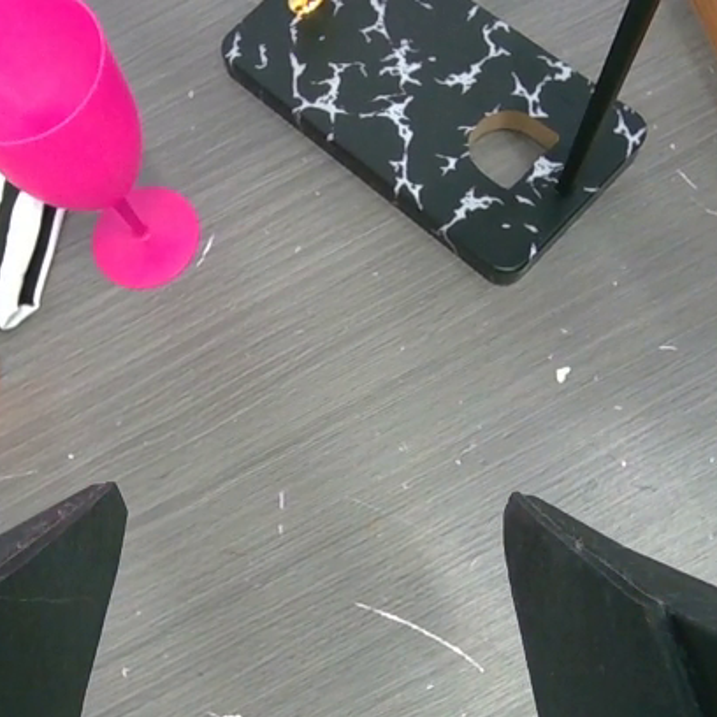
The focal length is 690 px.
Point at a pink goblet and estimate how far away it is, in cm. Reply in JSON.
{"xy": [27, 79], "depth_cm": 34.8}
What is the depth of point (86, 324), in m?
0.452
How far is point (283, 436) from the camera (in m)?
0.421
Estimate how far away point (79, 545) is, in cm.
12.2
